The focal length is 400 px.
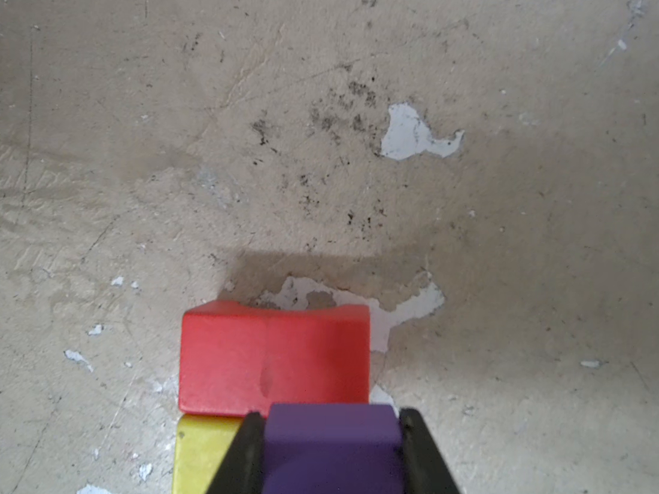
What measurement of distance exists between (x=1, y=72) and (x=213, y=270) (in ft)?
0.409

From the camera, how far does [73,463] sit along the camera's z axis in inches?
6.54

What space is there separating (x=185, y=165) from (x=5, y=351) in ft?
0.337

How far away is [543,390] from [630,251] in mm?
57

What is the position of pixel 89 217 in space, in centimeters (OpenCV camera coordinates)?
(-9.9, -1.2, 16.5)

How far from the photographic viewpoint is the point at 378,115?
0.156m

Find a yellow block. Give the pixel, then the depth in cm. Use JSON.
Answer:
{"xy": [202, 463], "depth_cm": 13.2}

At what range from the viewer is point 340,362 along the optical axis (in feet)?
0.419

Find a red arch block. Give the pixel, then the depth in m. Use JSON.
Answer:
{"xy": [274, 357], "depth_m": 0.129}

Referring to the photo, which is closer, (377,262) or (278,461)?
(278,461)

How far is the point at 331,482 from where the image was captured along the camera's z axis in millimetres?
85

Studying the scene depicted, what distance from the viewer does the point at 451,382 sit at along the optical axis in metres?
0.155

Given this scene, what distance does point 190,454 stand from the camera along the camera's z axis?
132 millimetres

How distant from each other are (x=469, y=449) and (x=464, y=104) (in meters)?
0.120

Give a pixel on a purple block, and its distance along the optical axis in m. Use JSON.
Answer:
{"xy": [333, 472], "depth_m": 0.085}

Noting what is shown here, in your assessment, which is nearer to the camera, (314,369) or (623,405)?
(314,369)

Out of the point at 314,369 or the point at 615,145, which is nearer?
the point at 314,369

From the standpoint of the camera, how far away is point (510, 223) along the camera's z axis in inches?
6.01

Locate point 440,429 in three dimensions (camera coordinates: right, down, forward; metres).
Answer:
(0.041, 0.062, 0.156)

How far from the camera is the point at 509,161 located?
0.152m
